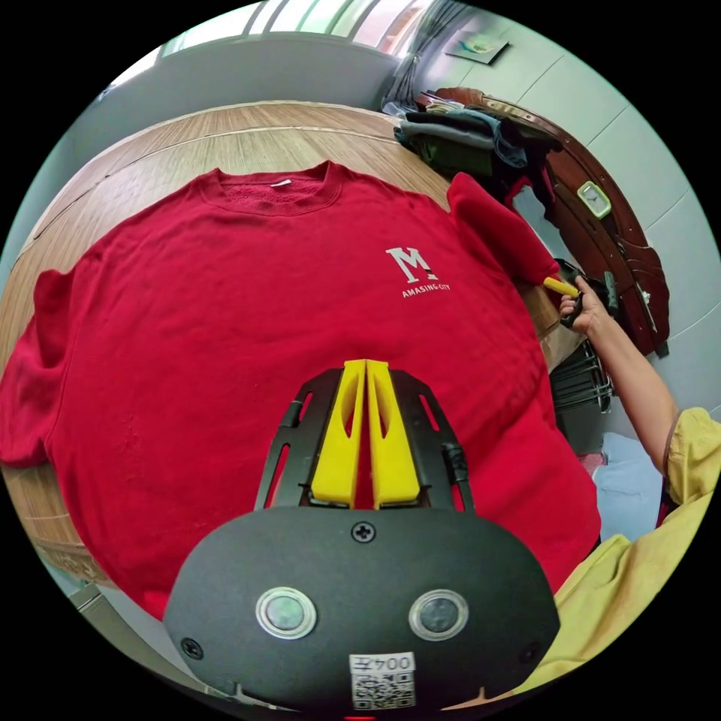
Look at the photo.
Input: What depth would a depth sensor at the camera report for point (483,469)? Tell me briefly.
Output: Point (483,469) sits 21.2cm from the camera.
Input: How far is point (441,245) from where the picture was taken? Tell me briefly.
Output: Measured from the camera, point (441,245) is 27.6cm away.
Input: is the camera less than 10cm away from point (508,451)
Output: Nope
Input: Tell which is farther away: point (209,457) or point (540,311). Tell me briefly.
Output: Given point (209,457) and point (540,311), the farther one from the lens is point (540,311).
Input: For this image, determine the depth of point (436,213). Tell me briefly.
Output: Measured from the camera, point (436,213) is 30.7cm away.
Input: Point (305,213) is how far from the camera? Tell me briefly.
Output: Point (305,213) appears at a camera distance of 22.2cm.
